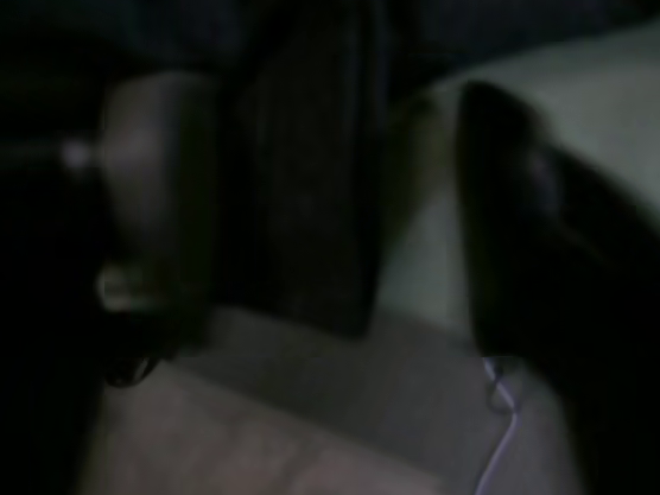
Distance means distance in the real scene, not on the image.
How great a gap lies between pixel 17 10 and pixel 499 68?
7.8cm

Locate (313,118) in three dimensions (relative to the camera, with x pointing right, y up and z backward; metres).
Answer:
(-0.002, 0.020, -0.097)

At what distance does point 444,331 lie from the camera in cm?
13.4

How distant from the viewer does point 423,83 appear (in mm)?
107

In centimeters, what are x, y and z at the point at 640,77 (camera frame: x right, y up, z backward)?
(5.8, 3.1, -11.7)

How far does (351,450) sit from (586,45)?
0.095 metres

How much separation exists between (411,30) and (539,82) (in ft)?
0.087

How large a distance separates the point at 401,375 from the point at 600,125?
2.51 inches

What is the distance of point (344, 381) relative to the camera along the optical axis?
0.140 m

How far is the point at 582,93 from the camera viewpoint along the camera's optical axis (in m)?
0.117

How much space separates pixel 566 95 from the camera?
116mm

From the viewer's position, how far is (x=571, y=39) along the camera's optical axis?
0.102 metres

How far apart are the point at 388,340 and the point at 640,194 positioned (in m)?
0.057

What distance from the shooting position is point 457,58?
0.104 m

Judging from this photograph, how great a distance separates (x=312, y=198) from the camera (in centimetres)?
9.8

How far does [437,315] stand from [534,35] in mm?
57

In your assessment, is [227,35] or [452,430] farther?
[452,430]

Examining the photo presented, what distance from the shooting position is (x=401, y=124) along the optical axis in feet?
0.360

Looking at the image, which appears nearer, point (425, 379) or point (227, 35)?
point (227, 35)

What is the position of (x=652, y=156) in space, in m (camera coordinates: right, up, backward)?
(0.062, 0.018, -0.122)
